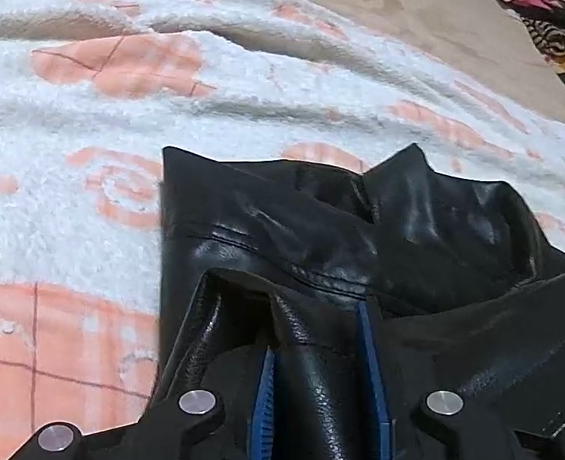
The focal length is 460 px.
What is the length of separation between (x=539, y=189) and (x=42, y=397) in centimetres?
52.7

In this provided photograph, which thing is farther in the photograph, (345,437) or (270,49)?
(270,49)

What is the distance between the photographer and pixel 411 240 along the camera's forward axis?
297 millimetres

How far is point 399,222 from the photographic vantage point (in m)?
0.30

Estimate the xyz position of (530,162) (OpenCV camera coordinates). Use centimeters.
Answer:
(29.9, -7.9, 49.5)

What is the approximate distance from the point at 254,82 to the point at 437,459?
1.150 feet

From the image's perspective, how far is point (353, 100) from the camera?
427 millimetres

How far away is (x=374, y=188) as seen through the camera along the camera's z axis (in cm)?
32.3

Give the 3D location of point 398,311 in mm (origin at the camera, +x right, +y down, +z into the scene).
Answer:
(59, 43, 231)

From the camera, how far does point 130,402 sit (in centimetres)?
18.8

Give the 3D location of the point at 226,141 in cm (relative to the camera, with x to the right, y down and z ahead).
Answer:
(-4.0, -6.2, 32.1)

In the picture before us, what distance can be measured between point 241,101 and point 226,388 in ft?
0.94

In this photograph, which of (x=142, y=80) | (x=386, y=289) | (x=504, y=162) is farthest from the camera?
(x=504, y=162)

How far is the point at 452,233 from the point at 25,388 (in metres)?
0.30

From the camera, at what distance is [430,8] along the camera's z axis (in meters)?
0.82

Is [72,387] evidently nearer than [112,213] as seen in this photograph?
Yes

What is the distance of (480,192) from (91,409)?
0.36 meters

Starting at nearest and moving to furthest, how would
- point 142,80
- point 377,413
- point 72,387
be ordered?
1. point 377,413
2. point 72,387
3. point 142,80

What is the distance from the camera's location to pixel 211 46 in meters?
0.37

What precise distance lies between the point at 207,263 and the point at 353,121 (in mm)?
231

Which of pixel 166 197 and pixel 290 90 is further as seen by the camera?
pixel 290 90

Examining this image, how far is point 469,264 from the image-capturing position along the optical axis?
31.4 centimetres

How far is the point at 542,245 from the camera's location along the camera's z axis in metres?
0.35
